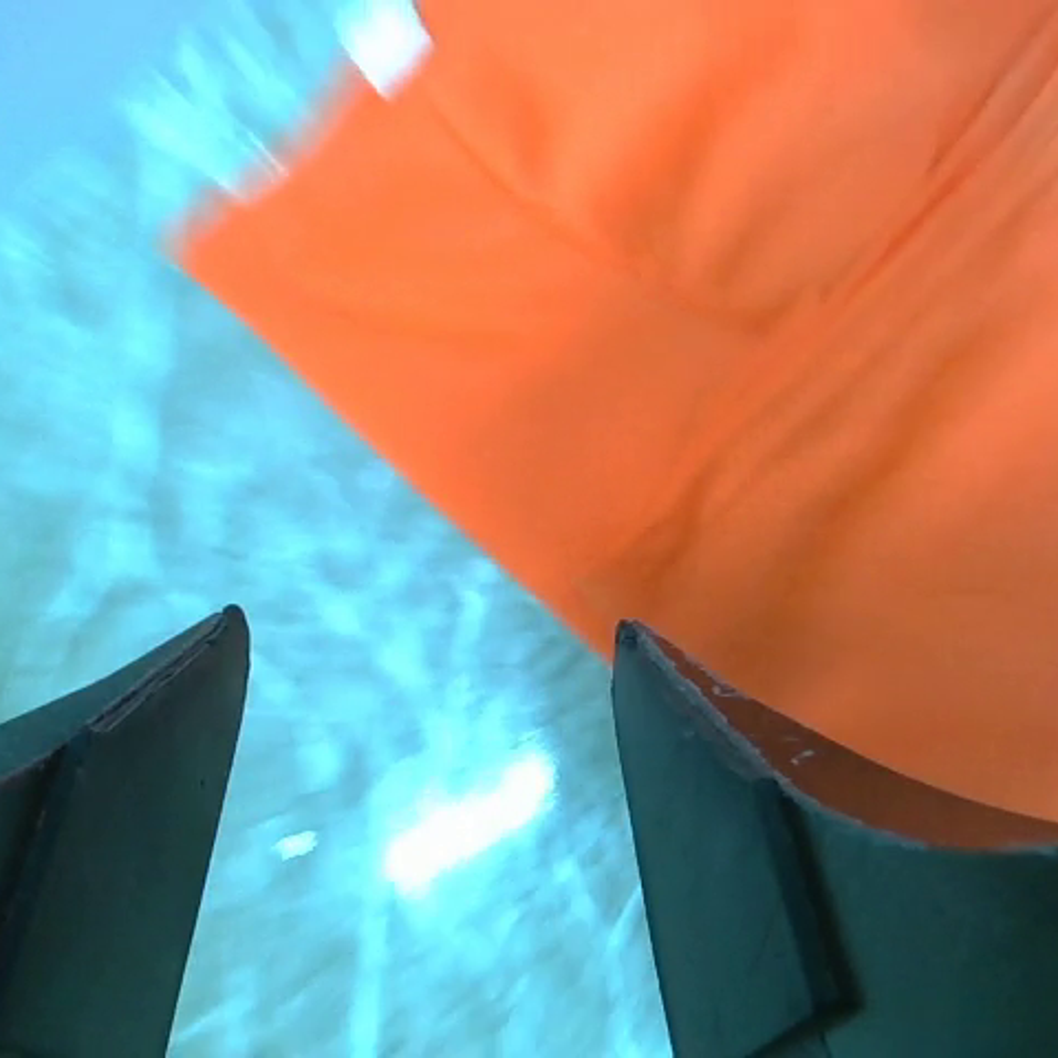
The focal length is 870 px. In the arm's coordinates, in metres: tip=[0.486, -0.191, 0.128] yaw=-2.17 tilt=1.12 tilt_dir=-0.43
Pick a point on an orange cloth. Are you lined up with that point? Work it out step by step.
Orange cloth: at (757, 314)
Spot straight below the gripper: (566, 671)
Offset right in the picture ≈ 0.059 m
Offset up in the picture ≈ 0.102 m
Picture right, in the arm's axes = (cos(yaw), sin(yaw)) = (cos(-2.17), sin(-2.17)) = (-0.564, -0.826)
Picture up, in the arm's axes = (-sin(yaw), cos(yaw)) = (0.826, -0.564)
Move = offset right × picture right + offset up × picture up = 0.059 × (-0.564, -0.826) + 0.102 × (0.826, -0.564) = (0.051, -0.106) m
Target = tip + move = (0.486, -0.191) + (0.051, -0.106) = (0.537, -0.297) m
Length of the move = √(0.051² + (-0.106)²) = 0.118 m
Lined up (within 0.02 m)? 0.118 ≥ 0.02, so no
